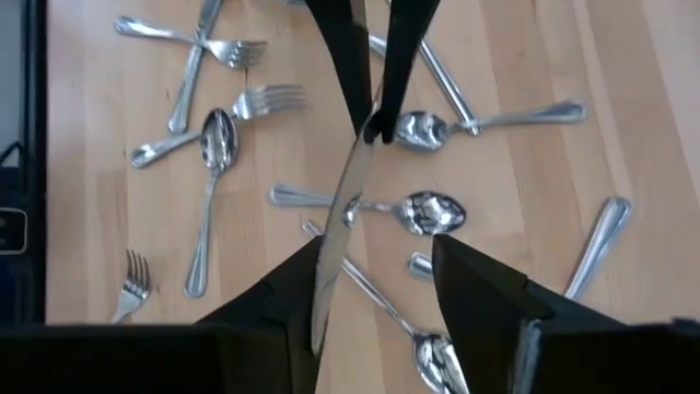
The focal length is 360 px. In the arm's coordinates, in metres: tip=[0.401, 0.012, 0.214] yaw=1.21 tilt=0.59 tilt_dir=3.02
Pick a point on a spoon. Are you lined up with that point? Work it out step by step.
Spoon: pixel (429, 212)
Going straight down, the gripper lands at: (399, 265)
Gap right in the picture ≈ 0.026 m
Gap up in the picture ≈ 0.043 m
Picture right, in the arm's axes = (cos(yaw), sin(yaw)) = (cos(1.21), sin(1.21)) = (0.353, 0.936)
Picture up, in the arm's axes = (-sin(yaw), cos(yaw)) = (-0.936, 0.353)
Move = gap right · picture right + gap up · picture up = 0.026 · (0.353, 0.936) + 0.043 · (-0.936, 0.353) = (-0.031, 0.040) m
Target = tip + move = (0.401, 0.012) + (-0.031, 0.040) = (0.370, 0.052) m
Length of the move = √((-0.031)² + 0.040²) = 0.051 m
Lined up (within 0.02 m)? 0.051 ≥ 0.02, so no
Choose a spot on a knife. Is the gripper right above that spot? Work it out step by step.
Knife: pixel (186, 104)
Going straight down, the gripper lands at: (399, 265)
Gap right in the picture ≈ -0.210 m
Gap up in the picture ≈ 0.161 m
Picture right, in the arm's axes = (cos(yaw), sin(yaw)) = (cos(1.21), sin(1.21)) = (0.353, 0.936)
Picture up, in the arm's axes = (-sin(yaw), cos(yaw)) = (-0.936, 0.353)
Move = gap right · picture right + gap up · picture up = -0.210 · (0.353, 0.936) + 0.161 · (-0.936, 0.353) = (-0.225, -0.140) m
Target = tip + move = (0.401, 0.012) + (-0.225, -0.140) = (0.176, -0.128) m
Length of the move = √((-0.225)² + (-0.140)²) = 0.265 m
Lined up (within 0.02 m)? 0.265 ≥ 0.02, so no
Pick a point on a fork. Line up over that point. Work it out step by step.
Fork: pixel (135, 293)
Going straight down, the gripper lands at: (399, 265)
Gap right in the picture ≈ -0.252 m
Gap up in the picture ≈ -0.028 m
Picture right, in the arm's axes = (cos(yaw), sin(yaw)) = (cos(1.21), sin(1.21)) = (0.353, 0.936)
Picture up, in the arm's axes = (-sin(yaw), cos(yaw)) = (-0.936, 0.353)
Move = gap right · picture right + gap up · picture up = -0.252 · (0.353, 0.936) + (-0.028) · (-0.936, 0.353) = (-0.063, -0.246) m
Target = tip + move = (0.401, 0.012) + (-0.063, -0.246) = (0.338, -0.234) m
Length of the move = √((-0.063)² + (-0.246)²) = 0.254 m
Lined up before the move (within 0.02 m)? 0.254 ≥ 0.02, so no
